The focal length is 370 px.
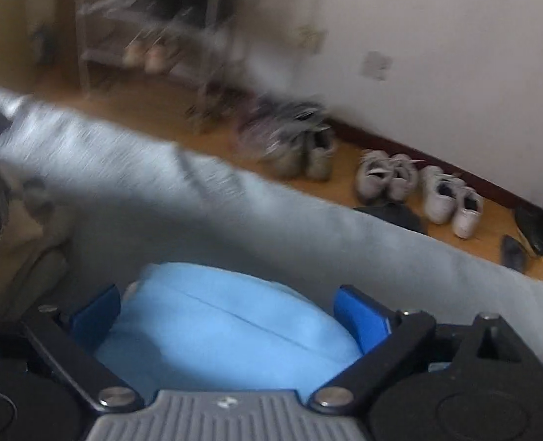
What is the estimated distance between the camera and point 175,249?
238 mm

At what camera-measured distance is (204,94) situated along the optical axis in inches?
42.46

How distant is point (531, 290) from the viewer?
0.30 metres

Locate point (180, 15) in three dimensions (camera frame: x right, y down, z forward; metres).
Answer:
(-0.233, -0.558, 0.864)

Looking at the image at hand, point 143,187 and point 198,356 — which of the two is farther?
point 143,187

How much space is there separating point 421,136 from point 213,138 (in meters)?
0.75

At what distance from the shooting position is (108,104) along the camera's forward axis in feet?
3.77

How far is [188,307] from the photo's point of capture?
11.3 centimetres

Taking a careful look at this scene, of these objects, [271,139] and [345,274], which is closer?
[345,274]

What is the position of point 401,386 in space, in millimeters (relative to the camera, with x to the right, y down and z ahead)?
(27, 33, 64)

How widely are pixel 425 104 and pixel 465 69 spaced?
0.649 feet

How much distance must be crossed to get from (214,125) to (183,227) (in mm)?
995

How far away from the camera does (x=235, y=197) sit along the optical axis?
299mm

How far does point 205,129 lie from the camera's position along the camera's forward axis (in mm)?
1168

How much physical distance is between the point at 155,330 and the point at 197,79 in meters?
1.11

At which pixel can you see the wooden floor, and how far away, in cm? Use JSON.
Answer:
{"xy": [144, 103], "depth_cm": 119.1}

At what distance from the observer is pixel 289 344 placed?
10.5 cm

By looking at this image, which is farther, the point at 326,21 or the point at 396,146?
the point at 396,146
